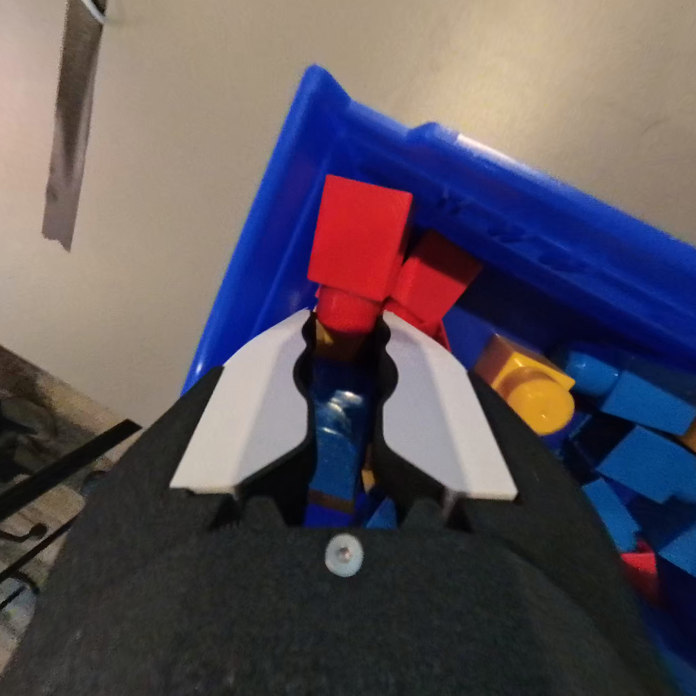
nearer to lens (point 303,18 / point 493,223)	point 493,223
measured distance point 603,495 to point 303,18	0.294 metres
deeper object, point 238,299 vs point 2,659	point 2,659
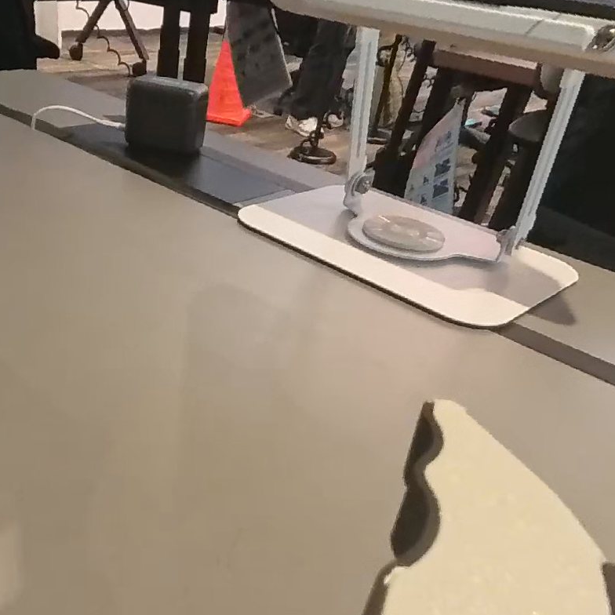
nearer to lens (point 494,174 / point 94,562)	point 94,562
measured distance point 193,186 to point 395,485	0.383 metres
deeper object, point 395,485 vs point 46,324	point 46,324
